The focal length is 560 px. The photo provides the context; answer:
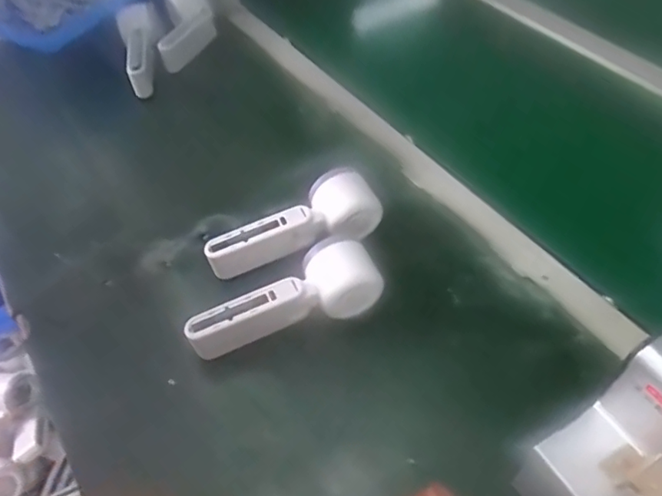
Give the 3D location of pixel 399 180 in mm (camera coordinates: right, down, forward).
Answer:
(70, -68, 568)

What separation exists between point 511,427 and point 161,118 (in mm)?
603

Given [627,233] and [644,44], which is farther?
[627,233]

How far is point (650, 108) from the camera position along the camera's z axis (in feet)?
4.611

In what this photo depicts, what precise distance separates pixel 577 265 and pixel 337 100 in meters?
1.093

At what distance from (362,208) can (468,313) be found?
0.135 m

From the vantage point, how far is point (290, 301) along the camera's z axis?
0.456 metres

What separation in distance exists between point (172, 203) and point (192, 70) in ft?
0.936

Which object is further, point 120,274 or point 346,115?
point 346,115

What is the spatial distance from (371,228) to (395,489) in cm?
23.2

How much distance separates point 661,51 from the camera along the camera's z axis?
4.190ft

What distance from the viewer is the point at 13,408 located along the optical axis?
0.768 m

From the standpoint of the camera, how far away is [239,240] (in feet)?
1.638

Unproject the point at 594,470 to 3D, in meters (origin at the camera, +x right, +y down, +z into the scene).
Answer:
(0.155, 0.131, 0.329)

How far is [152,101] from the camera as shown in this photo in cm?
72.6

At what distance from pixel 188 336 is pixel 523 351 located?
10.79 inches

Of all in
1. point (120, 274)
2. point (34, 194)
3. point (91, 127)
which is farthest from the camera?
point (34, 194)

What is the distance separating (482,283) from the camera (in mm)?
496

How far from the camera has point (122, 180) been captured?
33.88 inches

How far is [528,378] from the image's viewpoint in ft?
1.475

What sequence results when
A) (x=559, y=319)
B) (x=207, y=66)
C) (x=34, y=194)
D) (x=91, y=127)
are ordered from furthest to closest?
(x=34, y=194) → (x=207, y=66) → (x=91, y=127) → (x=559, y=319)

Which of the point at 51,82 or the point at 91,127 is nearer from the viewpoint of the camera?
the point at 51,82

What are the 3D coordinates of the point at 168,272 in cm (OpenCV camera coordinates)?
(-15.3, 2.3, 52.3)
